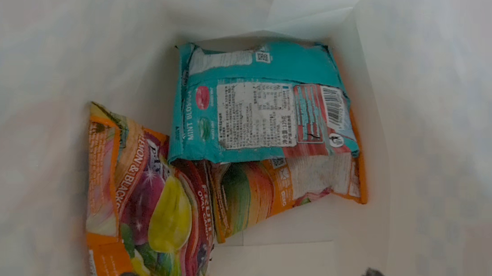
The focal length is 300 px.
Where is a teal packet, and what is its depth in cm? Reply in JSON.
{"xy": [260, 102], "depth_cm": 22.6}
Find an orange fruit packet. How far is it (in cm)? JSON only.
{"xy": [148, 214], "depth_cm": 18.7}
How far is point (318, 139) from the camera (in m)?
0.22
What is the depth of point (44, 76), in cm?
12.6
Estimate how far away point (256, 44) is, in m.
0.26
